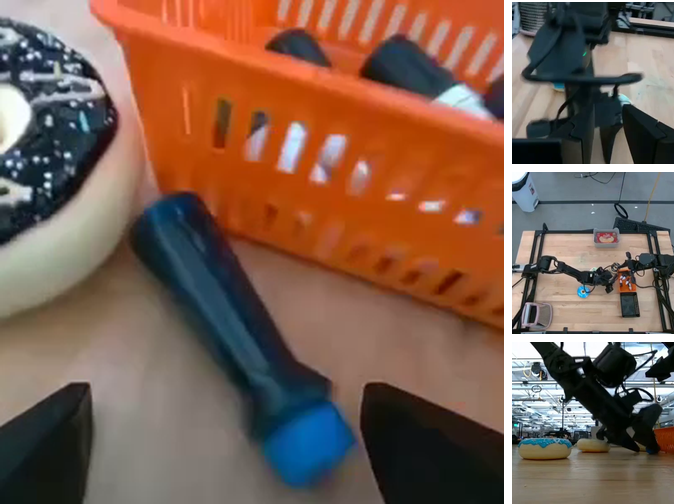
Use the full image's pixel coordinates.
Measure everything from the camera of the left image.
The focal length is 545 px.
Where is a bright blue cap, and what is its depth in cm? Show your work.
Location: (308, 445)
Edges: (277, 471), (343, 419)
Span in the image = sqrt((343 - 277)**2 + (471 - 419)**2) = 84 px
True span ~ 1.6 cm
Depth = focal length * true span / span in the image = 545 * 1.6 / 84 = 10.4 cm
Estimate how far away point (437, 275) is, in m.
0.115
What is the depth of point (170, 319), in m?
0.125
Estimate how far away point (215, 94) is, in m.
0.094
